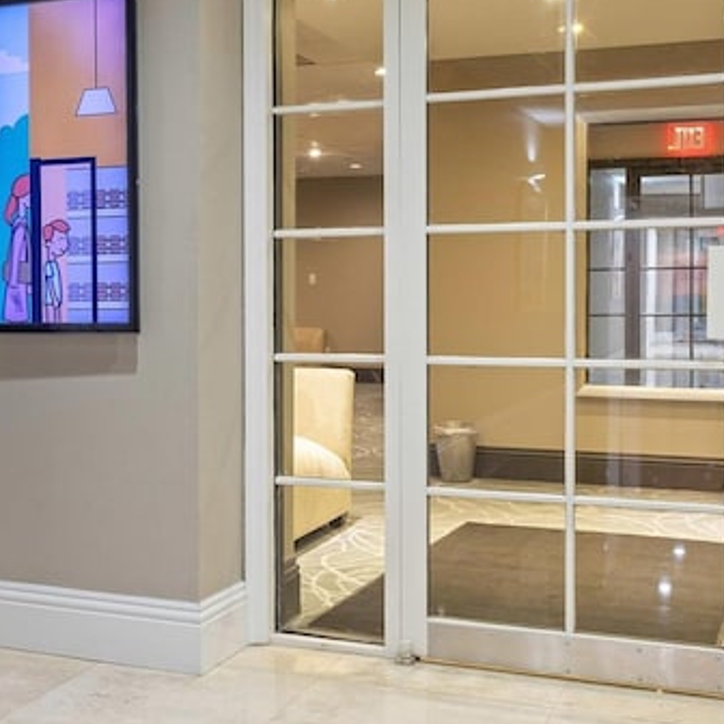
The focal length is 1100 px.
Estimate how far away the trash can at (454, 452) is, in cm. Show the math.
Edges: (454, 421), (454, 483)
Actual span ≈ 18.3 cm
Span in the image = 483 − 421 = 62 px
Distance from the camera = focal length × actual span / span in the image = 1100 × 18.3 / 62 = 324.7 cm
